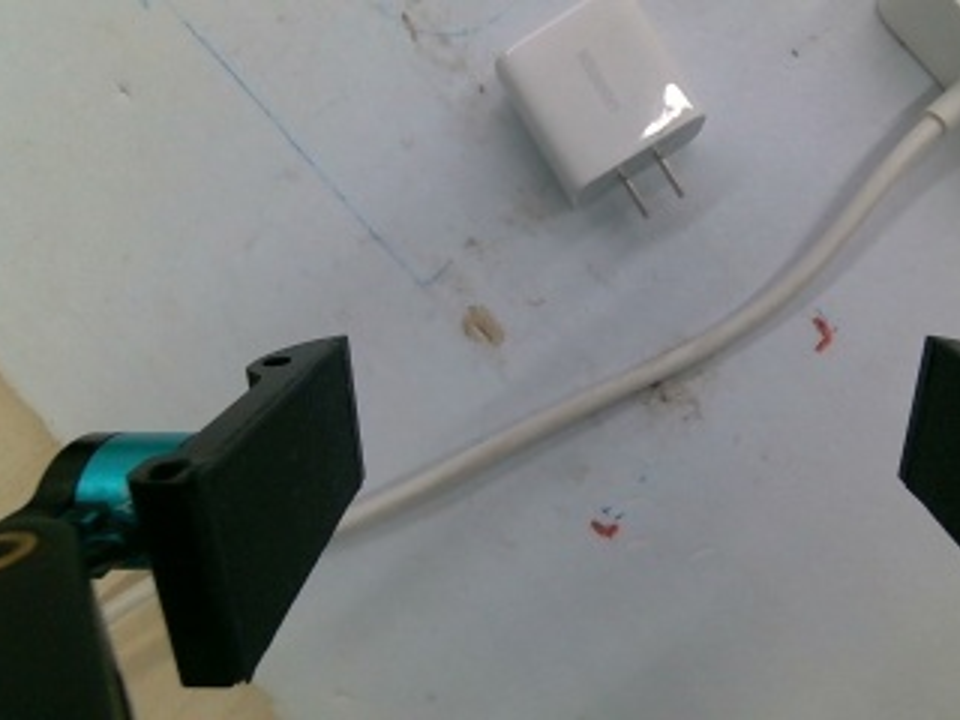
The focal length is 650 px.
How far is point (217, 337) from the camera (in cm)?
22.7
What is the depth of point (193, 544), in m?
0.065
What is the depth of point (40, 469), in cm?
23.1
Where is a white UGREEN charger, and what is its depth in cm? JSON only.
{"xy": [589, 73], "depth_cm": 19.2}
